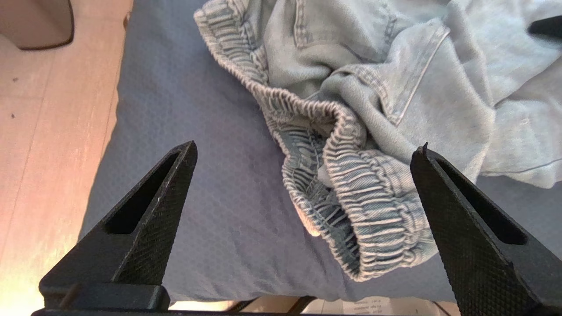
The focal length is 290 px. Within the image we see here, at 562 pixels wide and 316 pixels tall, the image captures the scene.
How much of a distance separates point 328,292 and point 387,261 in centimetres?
16.0

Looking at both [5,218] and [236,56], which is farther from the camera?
[5,218]

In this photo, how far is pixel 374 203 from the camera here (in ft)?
0.610

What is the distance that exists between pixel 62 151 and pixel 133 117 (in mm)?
824

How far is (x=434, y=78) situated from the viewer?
0.233 m

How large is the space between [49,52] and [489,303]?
4.281 ft

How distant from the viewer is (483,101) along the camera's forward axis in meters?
0.222

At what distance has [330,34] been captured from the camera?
25.9 centimetres

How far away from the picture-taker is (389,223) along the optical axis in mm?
181

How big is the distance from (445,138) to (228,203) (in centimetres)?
19.8

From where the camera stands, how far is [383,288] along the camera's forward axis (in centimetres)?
30.3

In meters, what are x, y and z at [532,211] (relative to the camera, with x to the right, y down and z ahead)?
(0.286, 0.057, 0.325)

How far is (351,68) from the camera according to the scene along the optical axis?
0.240m

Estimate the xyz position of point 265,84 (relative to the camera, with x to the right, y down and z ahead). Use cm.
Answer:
(-1.6, -7.5, 27.7)

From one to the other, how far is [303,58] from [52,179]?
97.1 centimetres

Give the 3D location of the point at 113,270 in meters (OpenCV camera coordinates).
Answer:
(-0.038, 0.025, 0.063)

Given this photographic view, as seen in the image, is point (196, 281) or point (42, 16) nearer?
point (196, 281)

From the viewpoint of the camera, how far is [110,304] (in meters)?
0.055

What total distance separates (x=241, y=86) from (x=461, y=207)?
9.84 inches

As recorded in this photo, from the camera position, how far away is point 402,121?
23.2cm

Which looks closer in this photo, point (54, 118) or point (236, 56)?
point (236, 56)
